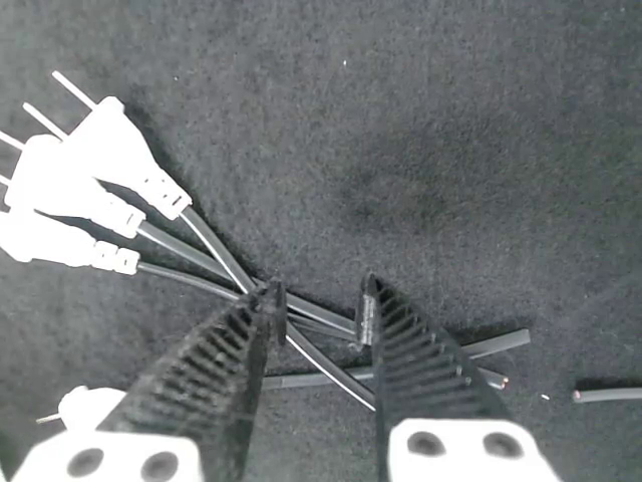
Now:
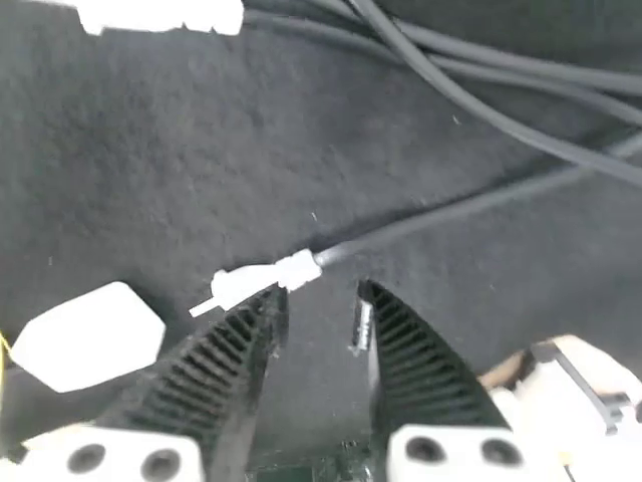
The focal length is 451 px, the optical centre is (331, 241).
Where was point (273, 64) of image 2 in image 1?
[172, 298]
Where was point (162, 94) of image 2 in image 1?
[78, 304]
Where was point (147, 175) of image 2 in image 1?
[53, 364]
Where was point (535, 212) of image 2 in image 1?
hidden
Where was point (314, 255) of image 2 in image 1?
hidden
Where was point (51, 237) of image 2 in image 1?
out of view
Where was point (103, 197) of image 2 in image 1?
[13, 374]
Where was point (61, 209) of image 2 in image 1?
out of view
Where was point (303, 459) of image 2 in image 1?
out of view
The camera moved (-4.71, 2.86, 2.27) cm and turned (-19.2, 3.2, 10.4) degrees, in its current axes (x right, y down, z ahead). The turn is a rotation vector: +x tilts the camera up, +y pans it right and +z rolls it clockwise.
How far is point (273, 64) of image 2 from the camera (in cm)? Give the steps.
In image 1: (172, 298)
Lens distortion: small
Without the rotation = (172, 298) rotated by (19.2, -3.2, -10.4) degrees = (142, 177)
Shift in x = 142 - 273 = -131 px
Pixels from centre = 142 - 331 = -189 px
Depth = (focal length * move right - pixels from centre * move ahead) / shift = (451 * (-4.71) - (-189) * 2.27) / (-131) = (-2124.21 - (-429.03)) / (-131) = -1695.18 / (-131) = 12.9 cm
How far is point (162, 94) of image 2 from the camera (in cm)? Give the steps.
In image 1: (78, 304)
Lens distortion: small
Without the rotation = (78, 304) rotated by (19.2, -3.2, -10.4) degrees = (48, 200)
Shift in x = 48 - 162 = -114 px
Pixels from centre = 48 - 331 = -283 px
Depth = (focal length * move right - pixels from centre * move ahead) / shift = (451 * (-4.71) - (-283) * 2.27) / (-114) = (-2124.21 - (-642.41)) / (-114) = -1481.8 / (-114) = 13.0 cm
